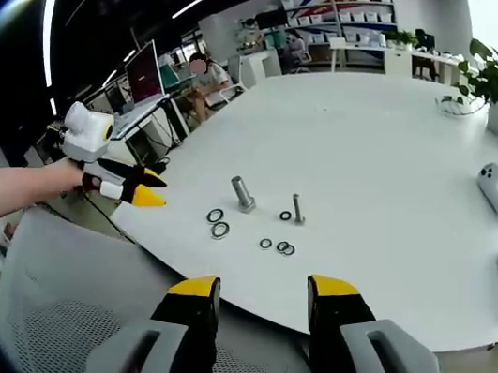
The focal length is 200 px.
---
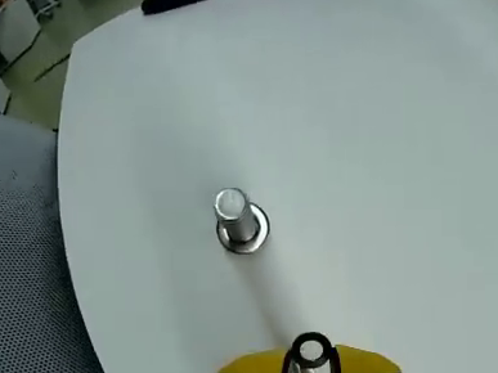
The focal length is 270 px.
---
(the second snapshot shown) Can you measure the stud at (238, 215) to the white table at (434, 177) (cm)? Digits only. 18.8
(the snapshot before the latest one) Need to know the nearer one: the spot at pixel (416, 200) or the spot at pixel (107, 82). spot at pixel (416, 200)
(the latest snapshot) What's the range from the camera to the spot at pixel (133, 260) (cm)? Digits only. 20.3
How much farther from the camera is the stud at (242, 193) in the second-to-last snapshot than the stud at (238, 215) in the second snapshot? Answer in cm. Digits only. 19.7
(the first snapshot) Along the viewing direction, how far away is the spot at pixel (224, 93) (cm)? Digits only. 235.0
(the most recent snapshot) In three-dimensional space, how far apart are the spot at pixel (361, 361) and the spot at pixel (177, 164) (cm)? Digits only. 20.3
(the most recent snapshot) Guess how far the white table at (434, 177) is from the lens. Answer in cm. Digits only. 20.8
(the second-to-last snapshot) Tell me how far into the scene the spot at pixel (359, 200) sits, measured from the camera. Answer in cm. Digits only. 29.8
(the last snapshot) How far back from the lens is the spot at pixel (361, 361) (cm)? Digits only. 7.4
